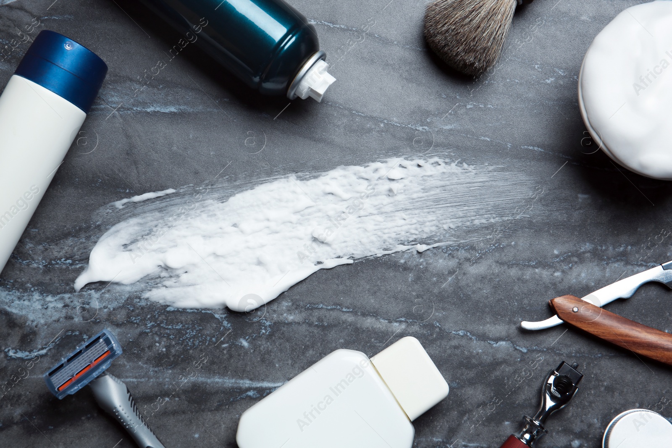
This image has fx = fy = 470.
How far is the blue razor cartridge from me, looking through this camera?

22.2 centimeters

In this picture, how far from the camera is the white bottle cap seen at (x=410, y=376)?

23.8 centimeters

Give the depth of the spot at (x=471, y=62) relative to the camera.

26.2 centimeters

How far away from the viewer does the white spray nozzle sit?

24.6 centimeters

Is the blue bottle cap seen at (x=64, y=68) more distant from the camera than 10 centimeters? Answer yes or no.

yes

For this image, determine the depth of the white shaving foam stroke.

26.6 centimeters

